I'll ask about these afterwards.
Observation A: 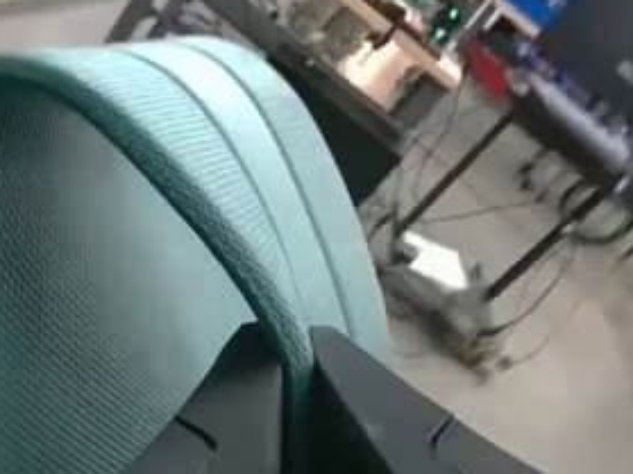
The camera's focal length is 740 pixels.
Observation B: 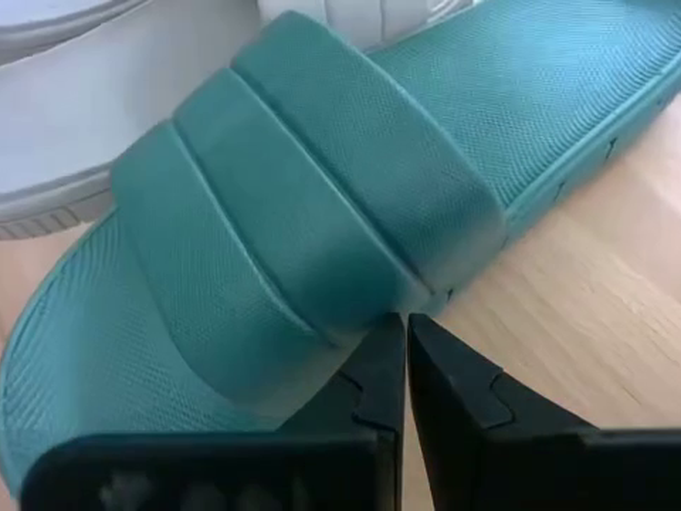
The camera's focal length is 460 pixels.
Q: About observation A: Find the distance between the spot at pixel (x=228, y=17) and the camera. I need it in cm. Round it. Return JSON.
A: {"answer_cm": 290}
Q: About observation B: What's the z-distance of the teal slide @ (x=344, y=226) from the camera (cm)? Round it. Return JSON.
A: {"answer_cm": 10}
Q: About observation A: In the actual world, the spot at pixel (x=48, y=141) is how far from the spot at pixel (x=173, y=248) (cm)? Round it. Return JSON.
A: {"answer_cm": 3}
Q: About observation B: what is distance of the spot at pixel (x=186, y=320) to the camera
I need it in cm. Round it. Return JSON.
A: {"answer_cm": 11}
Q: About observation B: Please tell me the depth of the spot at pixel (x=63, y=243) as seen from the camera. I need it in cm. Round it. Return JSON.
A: {"answer_cm": 38}
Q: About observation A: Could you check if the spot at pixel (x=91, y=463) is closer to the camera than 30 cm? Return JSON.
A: {"answer": true}
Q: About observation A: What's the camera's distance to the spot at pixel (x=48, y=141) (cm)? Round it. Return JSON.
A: {"answer_cm": 13}
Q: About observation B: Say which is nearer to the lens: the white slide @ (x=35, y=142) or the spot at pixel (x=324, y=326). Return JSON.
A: {"answer": "spot at pixel (x=324, y=326)"}
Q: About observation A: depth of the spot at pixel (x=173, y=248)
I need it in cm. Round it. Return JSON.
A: {"answer_cm": 14}
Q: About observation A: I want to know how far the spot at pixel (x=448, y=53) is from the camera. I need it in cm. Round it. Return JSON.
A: {"answer_cm": 285}
